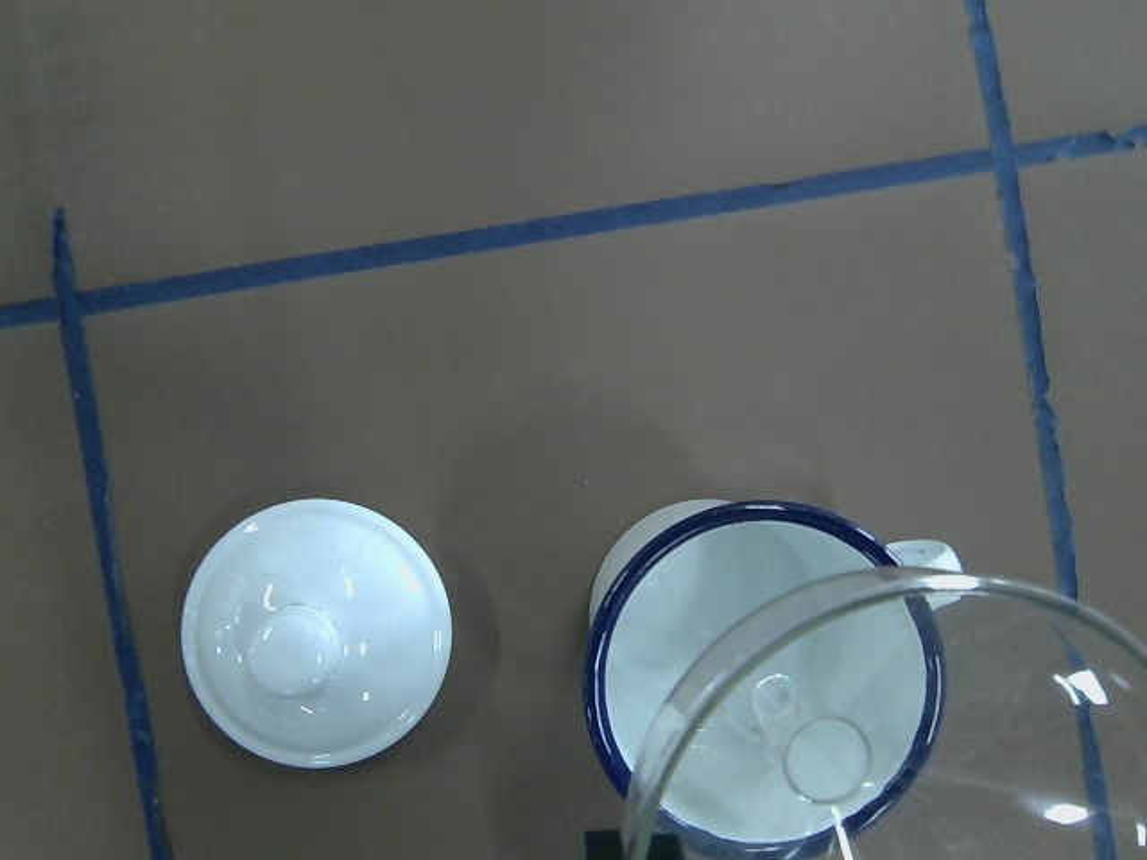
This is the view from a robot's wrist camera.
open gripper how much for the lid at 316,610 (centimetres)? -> Somewhere near 10.5 cm.
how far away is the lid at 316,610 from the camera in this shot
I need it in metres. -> Roughly 0.313 m.
